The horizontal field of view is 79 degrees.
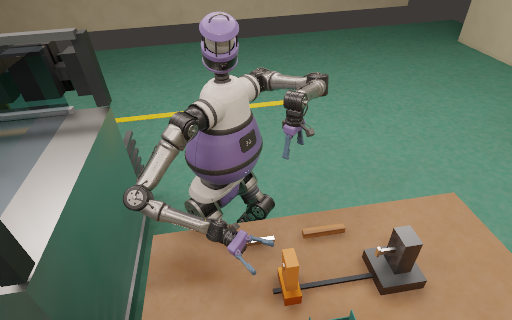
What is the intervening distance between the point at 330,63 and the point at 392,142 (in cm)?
211.2

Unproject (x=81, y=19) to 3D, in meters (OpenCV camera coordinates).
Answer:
(-3.638, -2.929, 6.507)

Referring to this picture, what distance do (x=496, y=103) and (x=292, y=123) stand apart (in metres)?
3.601

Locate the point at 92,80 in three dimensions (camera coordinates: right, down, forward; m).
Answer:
(-0.904, -0.440, 1.726)

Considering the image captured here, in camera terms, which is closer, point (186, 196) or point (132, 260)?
point (132, 260)

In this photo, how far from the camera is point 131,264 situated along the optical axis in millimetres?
1910

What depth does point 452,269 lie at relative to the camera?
3.824 feet

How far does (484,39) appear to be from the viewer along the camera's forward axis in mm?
4741

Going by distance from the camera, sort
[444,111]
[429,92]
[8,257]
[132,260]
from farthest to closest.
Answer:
1. [429,92]
2. [444,111]
3. [132,260]
4. [8,257]

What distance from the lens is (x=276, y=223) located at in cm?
137.4

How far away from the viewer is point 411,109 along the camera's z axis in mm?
3530

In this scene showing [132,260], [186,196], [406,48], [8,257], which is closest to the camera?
[8,257]

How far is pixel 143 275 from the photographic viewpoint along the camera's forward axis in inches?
78.97

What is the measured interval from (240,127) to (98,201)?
2.649 ft

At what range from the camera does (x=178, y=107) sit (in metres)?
3.793

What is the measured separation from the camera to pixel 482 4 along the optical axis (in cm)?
470.1

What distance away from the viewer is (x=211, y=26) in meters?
1.119

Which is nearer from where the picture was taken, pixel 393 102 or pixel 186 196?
pixel 186 196

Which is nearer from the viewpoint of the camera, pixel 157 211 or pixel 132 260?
pixel 157 211

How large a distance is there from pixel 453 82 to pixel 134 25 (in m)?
6.129

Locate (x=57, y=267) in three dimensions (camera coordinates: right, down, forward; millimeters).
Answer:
(-720, 390, 1132)

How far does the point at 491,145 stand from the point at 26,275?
11.699 ft

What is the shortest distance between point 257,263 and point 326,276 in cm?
26.5
